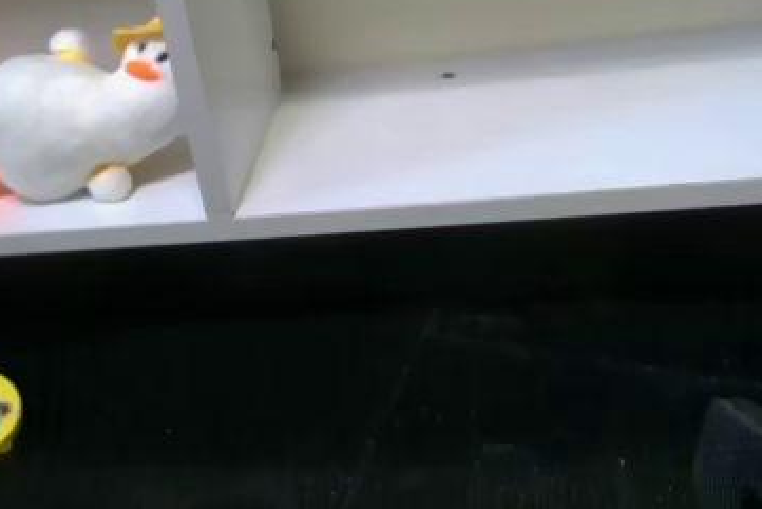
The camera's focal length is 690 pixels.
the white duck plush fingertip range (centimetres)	27.4
